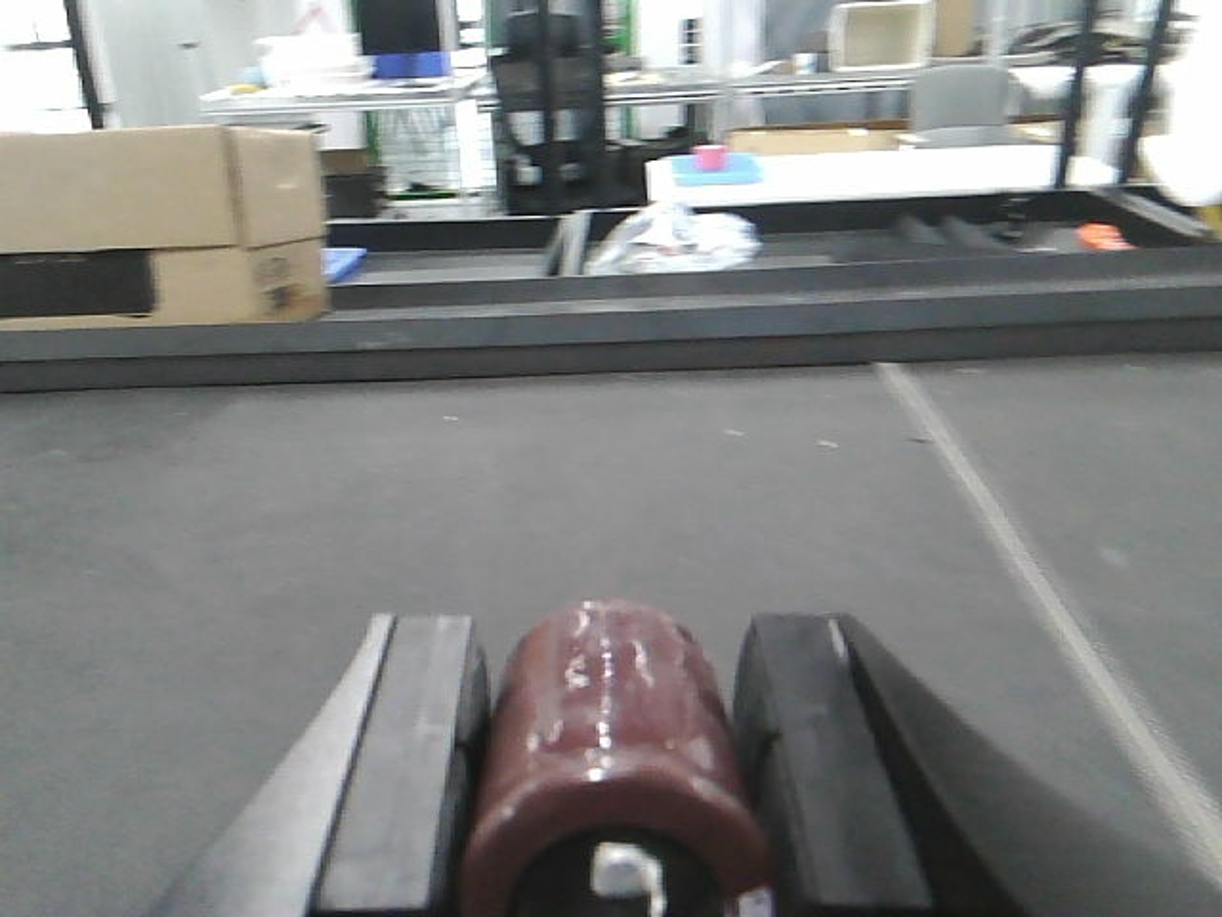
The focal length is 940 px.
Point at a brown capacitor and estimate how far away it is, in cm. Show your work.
Pixel: (608, 740)
Endpoints: (486, 763), (731, 745)
Size in pixels = sqrt((731 - 486)^2 + (763 - 745)^2) = 246 px
True size ≈ 2.5 cm
Distance = focal length * true size / size in pixels = 940 * 2.5 / 246 = 9.6 cm
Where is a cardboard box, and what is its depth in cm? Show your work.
Pixel: (163, 224)
Endpoints: (157, 128), (163, 322)
Size in pixels = sqrt((163 - 157)^2 + (322 - 128)^2) = 194 px
True size ≈ 20.9 cm
Distance = focal length * true size / size in pixels = 940 * 20.9 / 194 = 101.3 cm
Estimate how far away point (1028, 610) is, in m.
0.65
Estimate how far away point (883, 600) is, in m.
0.67
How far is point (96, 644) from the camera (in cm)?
66.7
